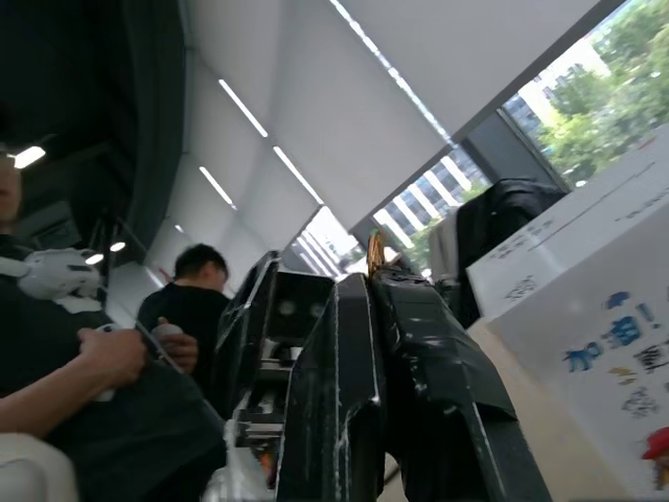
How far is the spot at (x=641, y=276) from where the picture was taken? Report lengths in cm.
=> 19.1 centimetres.
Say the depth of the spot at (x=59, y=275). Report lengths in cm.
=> 69.8 centimetres.
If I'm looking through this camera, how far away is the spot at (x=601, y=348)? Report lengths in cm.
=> 19.9 centimetres.
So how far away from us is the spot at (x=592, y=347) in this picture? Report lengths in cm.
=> 20.0 centimetres.
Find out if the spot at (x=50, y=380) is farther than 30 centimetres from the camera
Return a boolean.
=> True
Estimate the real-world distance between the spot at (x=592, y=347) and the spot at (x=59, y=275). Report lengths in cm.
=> 75.9 centimetres.
